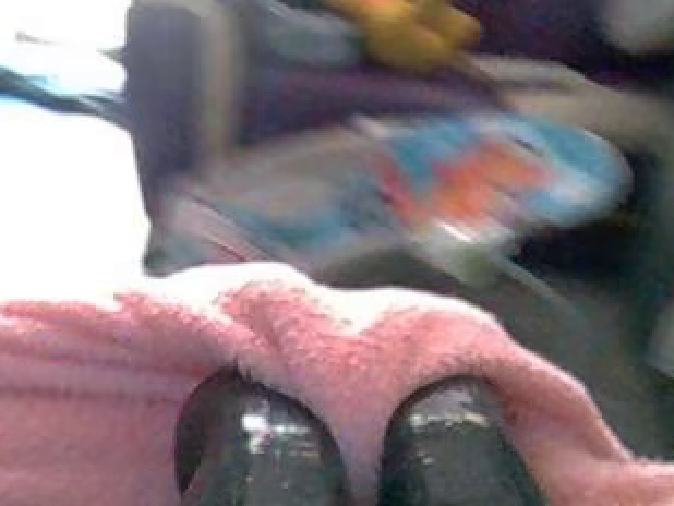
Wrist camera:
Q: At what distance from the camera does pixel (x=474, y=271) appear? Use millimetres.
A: Around 1085 mm.
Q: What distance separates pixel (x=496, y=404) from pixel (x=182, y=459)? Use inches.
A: Best guess: 1.2 in.
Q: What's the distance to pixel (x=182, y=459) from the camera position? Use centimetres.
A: 8.7 cm, roughly.
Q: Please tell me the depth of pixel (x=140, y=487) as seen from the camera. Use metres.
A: Its depth is about 0.097 m.
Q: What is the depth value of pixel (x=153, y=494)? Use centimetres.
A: About 9.6 cm from the camera.
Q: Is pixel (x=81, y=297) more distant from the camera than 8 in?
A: nope
